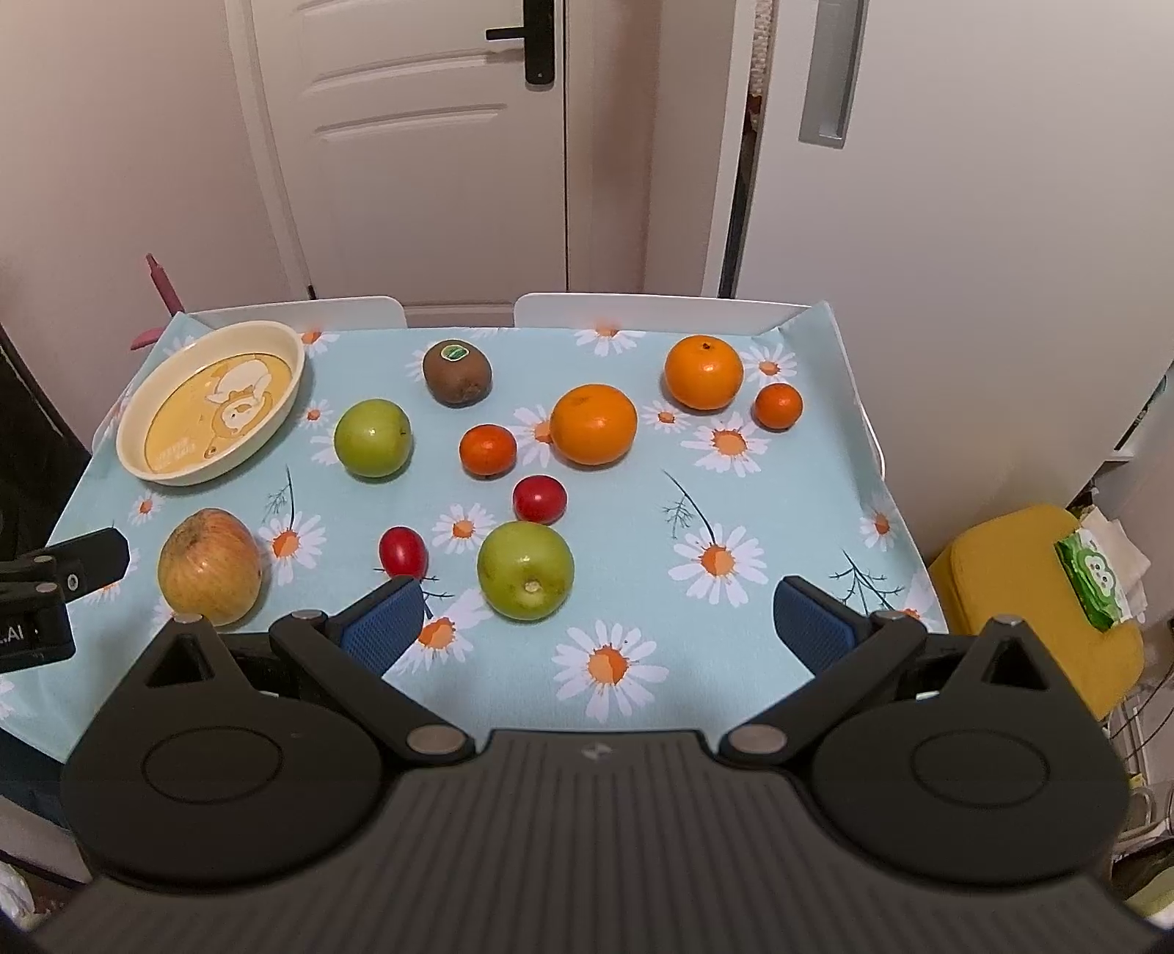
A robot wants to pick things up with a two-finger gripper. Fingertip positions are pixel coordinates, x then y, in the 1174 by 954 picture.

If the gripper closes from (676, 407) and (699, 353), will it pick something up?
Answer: Yes

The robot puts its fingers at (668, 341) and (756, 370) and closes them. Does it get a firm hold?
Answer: No

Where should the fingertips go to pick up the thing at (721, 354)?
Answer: [[655, 368], [750, 394]]

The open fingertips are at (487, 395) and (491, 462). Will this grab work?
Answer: No

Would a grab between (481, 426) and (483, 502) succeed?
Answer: Yes

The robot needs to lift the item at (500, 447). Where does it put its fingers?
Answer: [[448, 489], [530, 434]]

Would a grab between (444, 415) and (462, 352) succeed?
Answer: Yes

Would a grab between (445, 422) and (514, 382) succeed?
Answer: No

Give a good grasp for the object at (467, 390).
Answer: [[415, 393], [503, 373]]

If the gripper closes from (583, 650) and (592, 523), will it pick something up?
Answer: No

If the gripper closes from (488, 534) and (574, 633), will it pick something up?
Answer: Yes

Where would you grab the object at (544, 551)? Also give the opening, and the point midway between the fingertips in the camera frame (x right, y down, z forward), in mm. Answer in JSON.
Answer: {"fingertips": [[464, 592], [589, 570]], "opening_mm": 73, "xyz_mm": [-37, 74, 301]}

